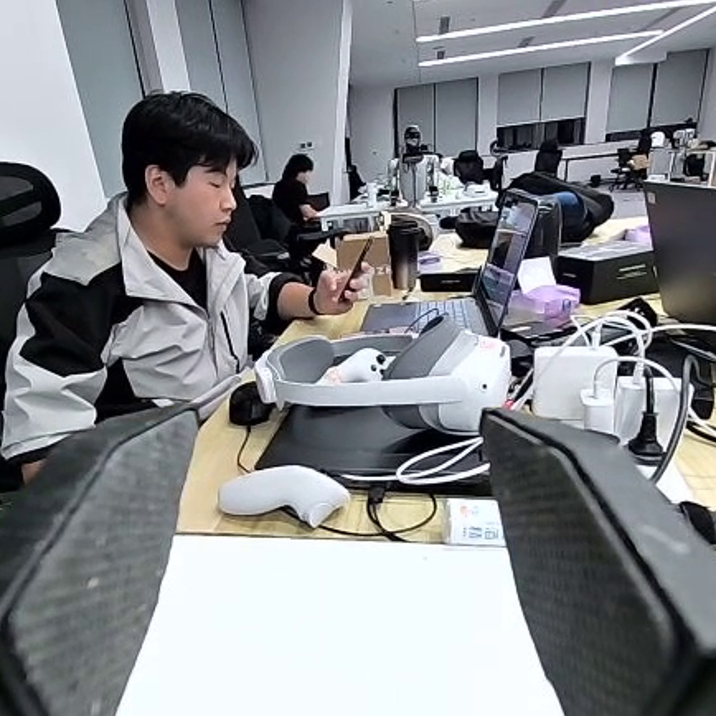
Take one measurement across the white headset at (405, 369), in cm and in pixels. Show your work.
True size: about 28.8 cm
Edges: (268, 351), (508, 384)
Apparent size = sqrt((508 - 268)^2 + (384 - 351)^2) = 242 px
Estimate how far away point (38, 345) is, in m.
0.794
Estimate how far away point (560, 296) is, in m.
0.931
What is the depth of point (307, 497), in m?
0.452
